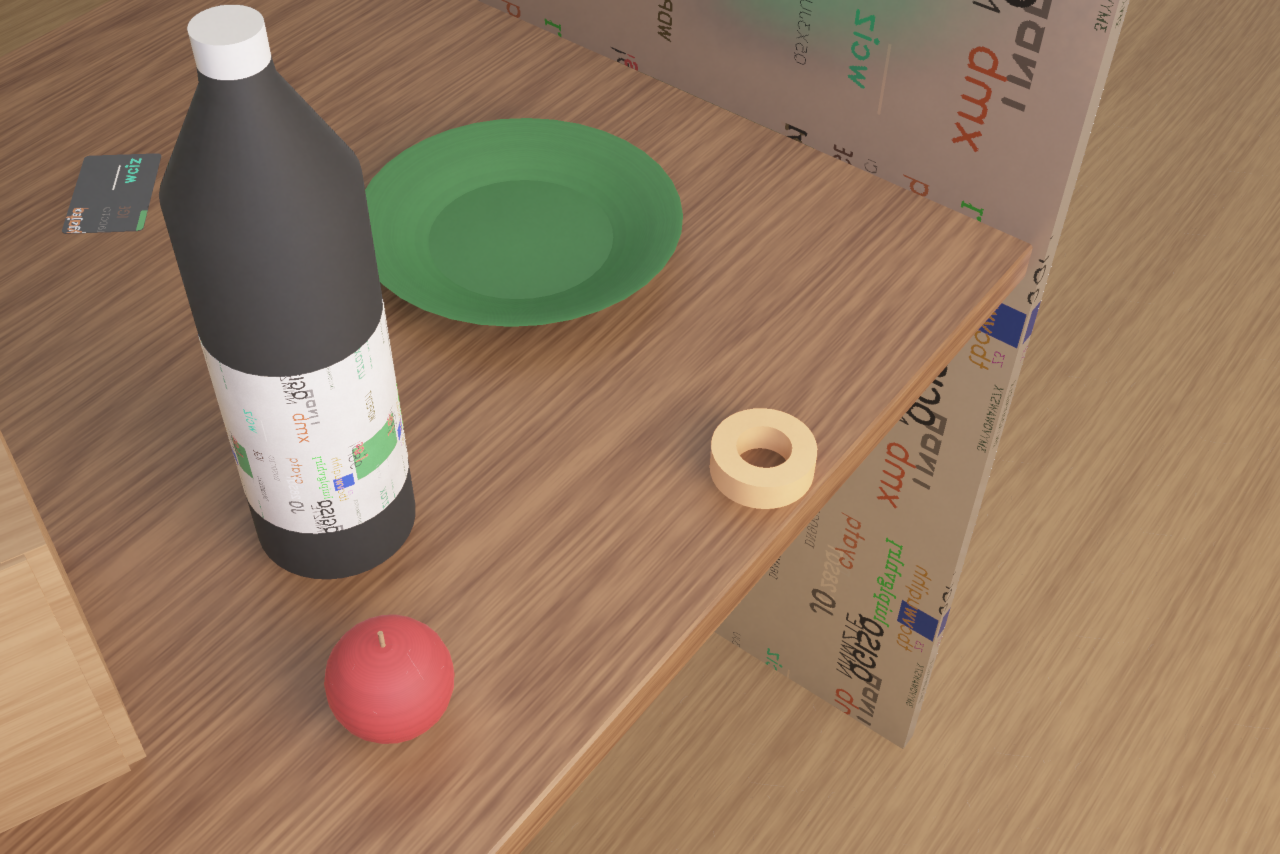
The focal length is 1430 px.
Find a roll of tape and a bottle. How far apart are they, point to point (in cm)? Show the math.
Roll of tape: at (760, 480), depth ~ 79.8 cm
Bottle: at (288, 307), depth ~ 62.8 cm
Difference in the image plane ~ 23.6 cm
Depth difference = 79.8 - 62.8 = 17.0 cm
Total distance = sqrt(difference in the image plane**2 + depth difference**2) = sqrt(23.6**2 + 17.0**2) = 29.1 cm
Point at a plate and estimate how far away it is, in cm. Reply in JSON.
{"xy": [521, 221], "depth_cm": 97.2}
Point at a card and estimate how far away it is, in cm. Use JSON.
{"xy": [112, 193], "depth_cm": 99.2}
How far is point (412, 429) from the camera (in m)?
0.846
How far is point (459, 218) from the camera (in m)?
0.974
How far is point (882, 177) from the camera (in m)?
1.015
